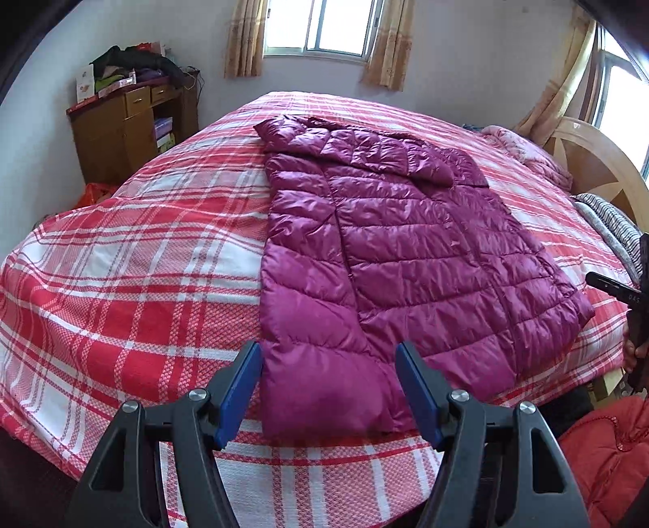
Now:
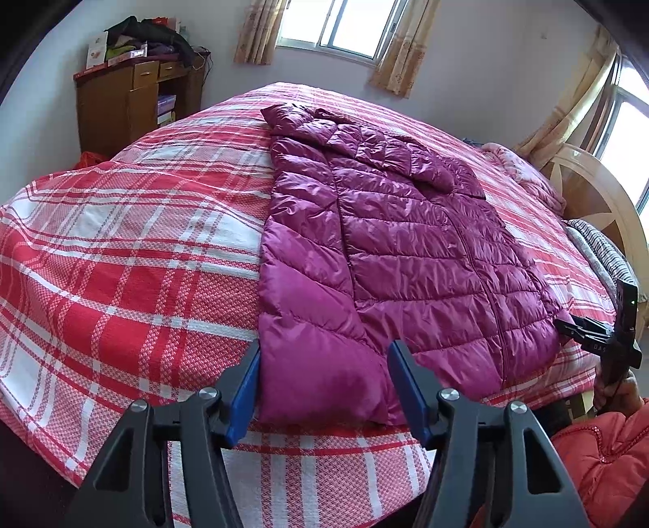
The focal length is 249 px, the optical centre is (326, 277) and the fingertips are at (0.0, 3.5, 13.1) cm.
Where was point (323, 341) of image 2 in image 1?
[322, 361]
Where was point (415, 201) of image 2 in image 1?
[414, 201]
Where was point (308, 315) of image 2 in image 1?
[307, 336]
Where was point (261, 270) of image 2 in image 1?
[261, 296]
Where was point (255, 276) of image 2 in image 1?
[257, 302]
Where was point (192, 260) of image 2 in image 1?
[198, 292]
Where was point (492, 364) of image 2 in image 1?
[503, 360]
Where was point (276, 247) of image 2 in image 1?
[274, 271]
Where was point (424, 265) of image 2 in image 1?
[426, 267]
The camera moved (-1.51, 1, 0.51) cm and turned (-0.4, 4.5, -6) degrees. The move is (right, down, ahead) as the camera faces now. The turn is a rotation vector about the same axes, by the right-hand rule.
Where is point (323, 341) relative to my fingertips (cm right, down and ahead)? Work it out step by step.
Match in image 1: (322, 361)
Lens distortion: small
Without the rotation = (322, 361) rotated by (0.4, -4.5, 6) degrees = (294, 358)
Parallax in x = 294 - 323 = -29 px
Pixels from centre = 294 - 326 = -32 px
Depth = (focal length · move right - pixels from centre · move ahead) / parallax = (249 · (-1.51) - (-32) · 0.51) / (-29) = (-375.99 - (-16.32)) / (-29) = -359.67 / (-29) = 12.4 cm
Right of the camera = (x - centre x) · depth / focal length = (323 - 326) · 12.4 / 249 = -0.1 cm
Down from the camera = (y - centre y) · depth / focal length = (341 - 277) · 12.4 / 249 = 3.2 cm
From the fingertips = (right, down, depth) - fingertips = (-0.1, 3.2, 12.4) - (0.0, 3.5, 13.1) = (-0.1, -0.3, -0.7) cm
Would the fingertips close on that exact spot? yes
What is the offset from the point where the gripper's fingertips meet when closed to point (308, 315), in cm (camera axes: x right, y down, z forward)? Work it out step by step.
Match in image 1: (307, 336)
Lens distortion: small
Without the rotation = (307, 336) rotated by (0.4, -4.5, 6) degrees = (281, 331)
Parallax in x = 281 - 308 = -27 px
Pixels from centre = 281 - 326 = -45 px
Depth = (focal length · move right - pixels from centre · move ahead) / parallax = (249 · (-1.51) - (-45) · 0.51) / (-27) = (-375.99 - (-22.95)) / (-27) = -353.04 / (-27) = 13.1 cm
Right of the camera = (x - centre x) · depth / focal length = (308 - 326) · 13.1 / 249 = -0.9 cm
Down from the camera = (y - centre y) · depth / focal length = (315 - 277) · 13.1 / 249 = 2.0 cm
From the fingertips = (right, down, depth) - fingertips = (-0.9, 2.0, 13.1) - (0.0, 3.5, 13.1) = (-0.9, -1.5, 0.0) cm
Would the fingertips close on that exact spot? maybe
